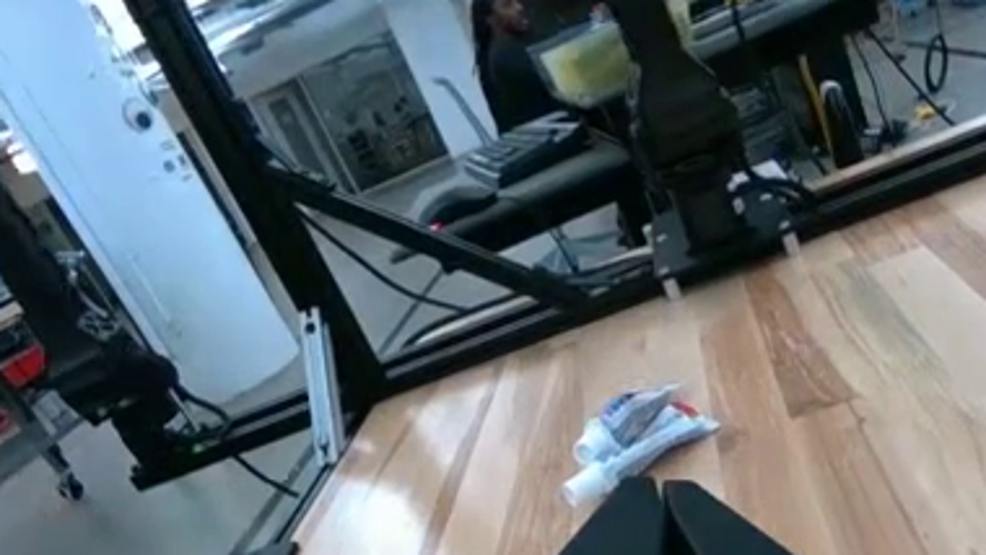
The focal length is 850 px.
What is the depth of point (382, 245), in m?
0.823
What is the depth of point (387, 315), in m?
0.884
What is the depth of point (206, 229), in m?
4.102
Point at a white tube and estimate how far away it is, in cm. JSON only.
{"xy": [686, 426], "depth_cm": 49.8}
